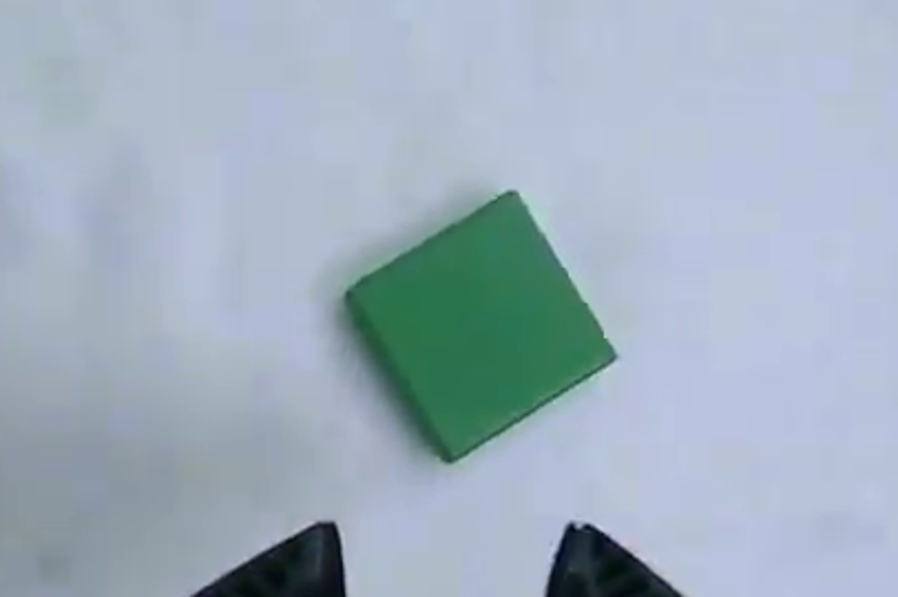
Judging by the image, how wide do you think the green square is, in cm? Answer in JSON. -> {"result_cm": 3.6}
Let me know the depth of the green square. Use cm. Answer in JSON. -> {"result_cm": 17.4}
